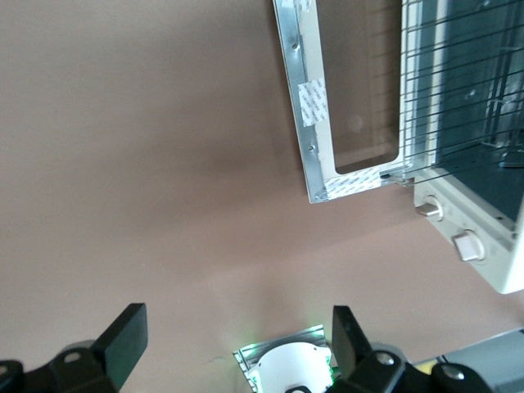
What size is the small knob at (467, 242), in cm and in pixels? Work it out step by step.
True size ≈ 3.4 cm
Opposite edges: (462, 232), (476, 260)
Apparent size = √((476 − 462)² + (260 − 232)²) = 31 px
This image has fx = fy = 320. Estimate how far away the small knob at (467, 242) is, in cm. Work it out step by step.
Depth = focal length × true size / apparent size = 320 × 3.4 / 31 = 35.1 cm
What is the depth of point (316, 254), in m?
0.544
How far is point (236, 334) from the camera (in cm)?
62.5
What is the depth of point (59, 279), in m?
0.475
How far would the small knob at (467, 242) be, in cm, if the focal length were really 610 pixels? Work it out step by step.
Depth = focal length × true size / apparent size = 610 × 3.4 / 31 = 66.9 cm
